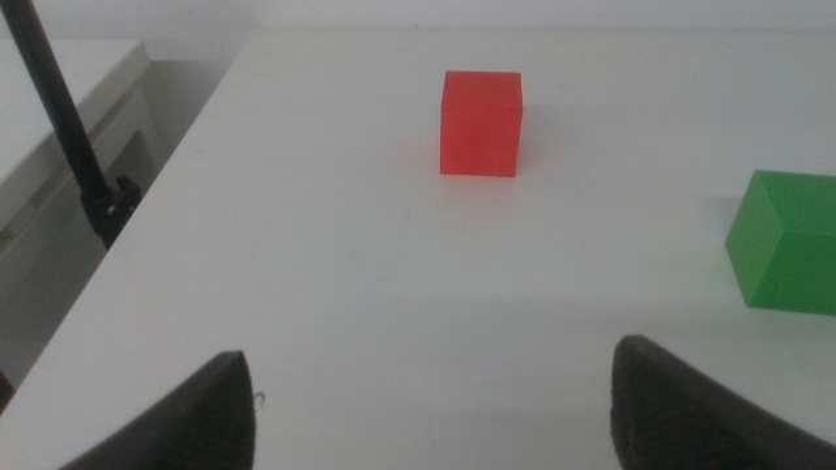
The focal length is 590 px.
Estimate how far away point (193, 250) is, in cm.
34.4
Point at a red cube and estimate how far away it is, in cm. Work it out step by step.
Pixel: (482, 124)
Opposite edges: (479, 175), (483, 72)
Size in the image = sqrt((483 - 479)^2 + (175 - 72)^2) = 103 px
Real size ≈ 6.8 cm
Depth = focal length * real size / size in the image = 590 * 6.8 / 103 = 39.0 cm
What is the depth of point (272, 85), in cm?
51.2
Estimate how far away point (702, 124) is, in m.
0.442
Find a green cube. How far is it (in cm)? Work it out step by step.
Pixel: (787, 242)
Opposite edges: (780, 172), (780, 310)
Size in the image = 310 - 172 = 138 px
Real size ≈ 6.9 cm
Depth = focal length * real size / size in the image = 590 * 6.9 / 138 = 29.5 cm
